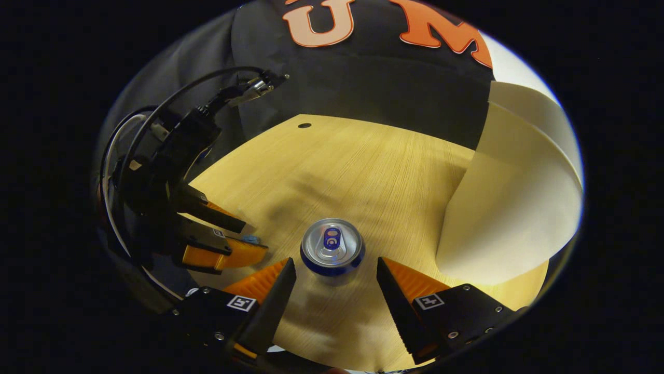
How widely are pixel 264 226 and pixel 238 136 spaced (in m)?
0.677

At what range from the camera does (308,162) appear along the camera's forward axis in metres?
0.433

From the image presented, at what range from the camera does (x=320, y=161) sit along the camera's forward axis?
0.435 m

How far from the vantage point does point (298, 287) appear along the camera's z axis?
21.2 cm

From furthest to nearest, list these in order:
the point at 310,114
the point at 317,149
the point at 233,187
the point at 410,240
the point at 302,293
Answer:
1. the point at 310,114
2. the point at 317,149
3. the point at 233,187
4. the point at 410,240
5. the point at 302,293

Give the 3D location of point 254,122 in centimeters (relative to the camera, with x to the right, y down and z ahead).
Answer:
(-38.8, -38.8, 69.4)

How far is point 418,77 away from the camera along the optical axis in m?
0.334

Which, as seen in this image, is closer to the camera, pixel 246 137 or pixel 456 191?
pixel 456 191

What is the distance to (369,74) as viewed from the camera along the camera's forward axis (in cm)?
40.7

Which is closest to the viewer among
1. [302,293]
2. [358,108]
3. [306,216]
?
[302,293]

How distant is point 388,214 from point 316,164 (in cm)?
23.2

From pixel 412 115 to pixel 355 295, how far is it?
58.5 cm

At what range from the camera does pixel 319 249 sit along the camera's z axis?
151 millimetres

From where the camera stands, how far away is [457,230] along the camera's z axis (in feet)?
0.617

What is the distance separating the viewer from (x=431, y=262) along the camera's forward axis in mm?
223

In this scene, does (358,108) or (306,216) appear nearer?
(306,216)

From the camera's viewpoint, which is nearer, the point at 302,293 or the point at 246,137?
the point at 302,293

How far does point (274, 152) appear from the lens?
48.7 centimetres

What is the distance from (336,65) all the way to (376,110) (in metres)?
0.247

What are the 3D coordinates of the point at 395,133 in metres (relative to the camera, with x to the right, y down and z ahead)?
(0.221, -0.236, 0.535)

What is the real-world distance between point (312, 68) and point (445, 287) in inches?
29.30

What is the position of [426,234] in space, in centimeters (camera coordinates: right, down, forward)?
(17.0, 8.9, 26.2)

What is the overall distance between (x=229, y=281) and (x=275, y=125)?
762 millimetres
